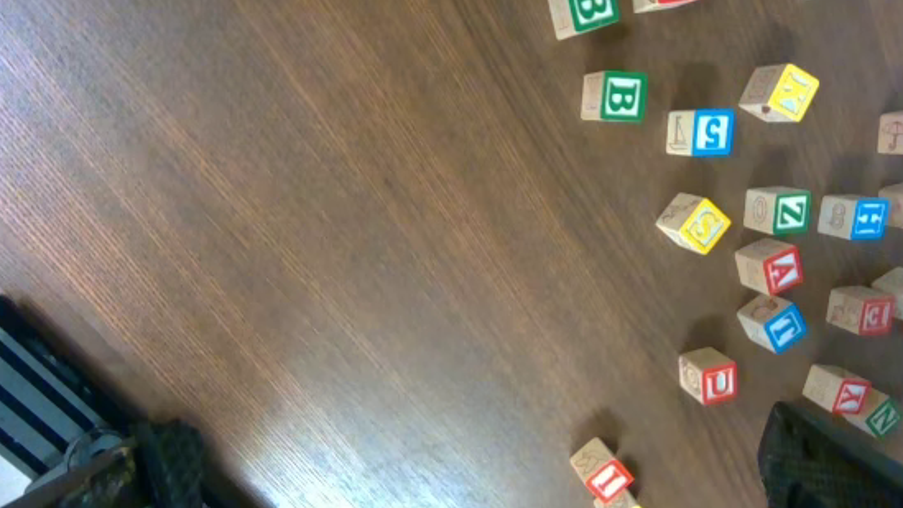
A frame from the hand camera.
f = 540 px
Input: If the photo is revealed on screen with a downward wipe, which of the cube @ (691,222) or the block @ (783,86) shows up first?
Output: the block
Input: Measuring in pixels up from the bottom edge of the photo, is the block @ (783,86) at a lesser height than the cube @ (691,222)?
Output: no
